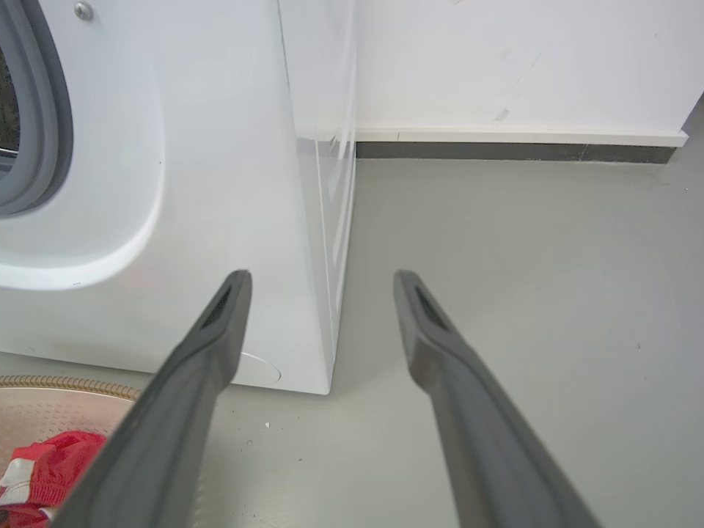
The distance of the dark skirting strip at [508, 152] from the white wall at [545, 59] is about 0.193 m.
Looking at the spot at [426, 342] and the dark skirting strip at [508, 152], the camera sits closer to the spot at [426, 342].
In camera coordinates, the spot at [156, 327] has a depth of 0.370 m.
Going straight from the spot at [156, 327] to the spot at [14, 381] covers 0.167 m.
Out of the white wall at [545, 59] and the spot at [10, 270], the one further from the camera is the white wall at [545, 59].
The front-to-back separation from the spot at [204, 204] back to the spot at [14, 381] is 0.122 m.
